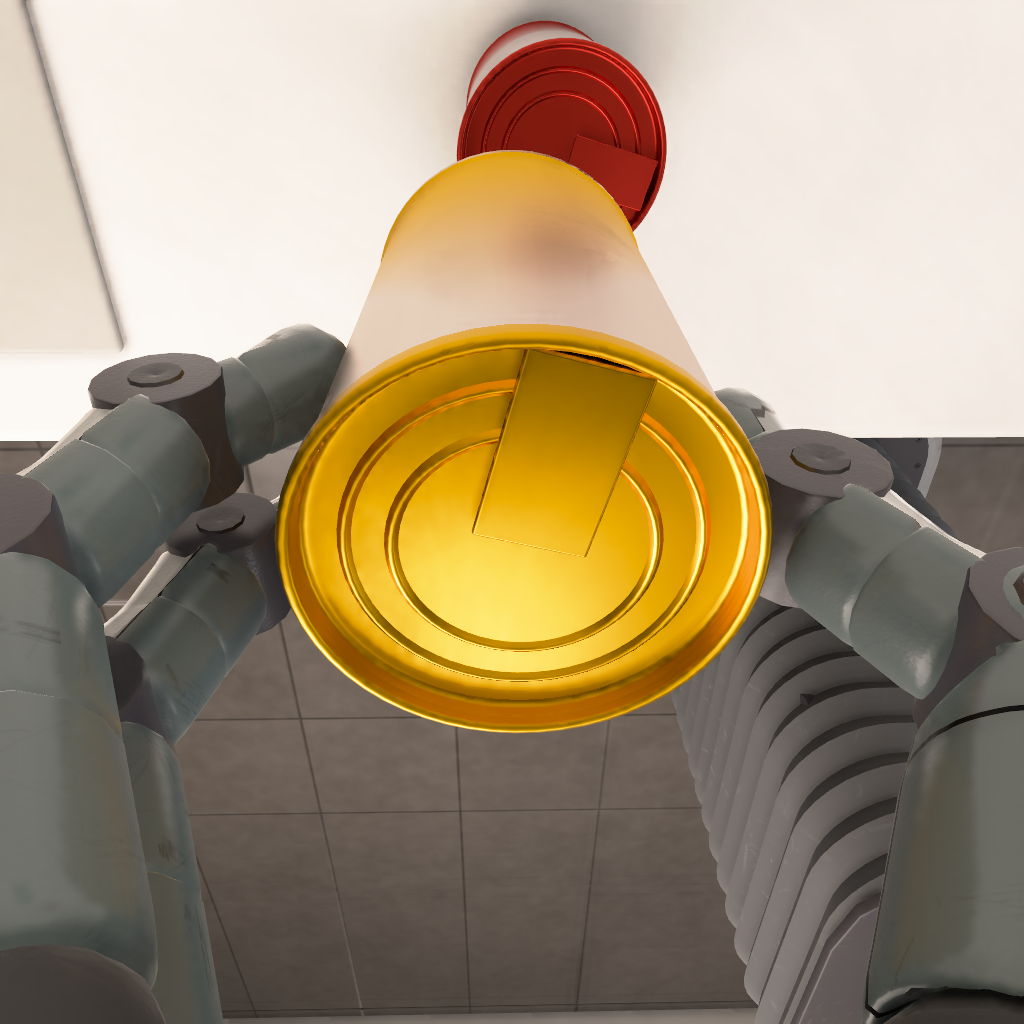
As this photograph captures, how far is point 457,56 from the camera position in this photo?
0.941 ft

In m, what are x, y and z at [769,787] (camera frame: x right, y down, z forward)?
(0.240, 0.257, 0.732)

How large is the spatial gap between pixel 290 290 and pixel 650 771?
1.784 meters

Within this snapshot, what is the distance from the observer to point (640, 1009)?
2.606 metres

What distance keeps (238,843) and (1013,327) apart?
2.146 metres

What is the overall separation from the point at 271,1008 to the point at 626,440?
3.055 m

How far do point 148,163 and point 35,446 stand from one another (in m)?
1.267

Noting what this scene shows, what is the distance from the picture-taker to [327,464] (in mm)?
87

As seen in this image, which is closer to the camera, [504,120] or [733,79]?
[504,120]

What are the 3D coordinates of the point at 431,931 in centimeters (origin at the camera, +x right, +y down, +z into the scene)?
(-23.6, 123.2, 230.0)

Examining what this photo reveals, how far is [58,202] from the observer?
30.7 centimetres

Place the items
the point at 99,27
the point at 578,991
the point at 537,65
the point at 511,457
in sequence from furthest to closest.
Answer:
the point at 578,991 > the point at 99,27 > the point at 537,65 > the point at 511,457

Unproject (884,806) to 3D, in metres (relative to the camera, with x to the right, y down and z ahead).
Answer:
(0.284, 0.225, 0.598)

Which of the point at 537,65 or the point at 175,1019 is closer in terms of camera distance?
the point at 175,1019

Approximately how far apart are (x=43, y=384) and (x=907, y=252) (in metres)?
0.384

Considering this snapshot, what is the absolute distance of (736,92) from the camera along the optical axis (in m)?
0.295

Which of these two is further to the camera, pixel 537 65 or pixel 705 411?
pixel 537 65

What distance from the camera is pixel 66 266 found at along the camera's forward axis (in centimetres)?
32.1

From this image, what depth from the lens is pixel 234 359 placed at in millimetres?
105

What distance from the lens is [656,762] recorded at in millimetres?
1887

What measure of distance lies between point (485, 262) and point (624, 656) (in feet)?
0.178

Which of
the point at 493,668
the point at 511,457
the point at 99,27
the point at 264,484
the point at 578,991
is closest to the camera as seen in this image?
the point at 511,457

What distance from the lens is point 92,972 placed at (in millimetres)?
42
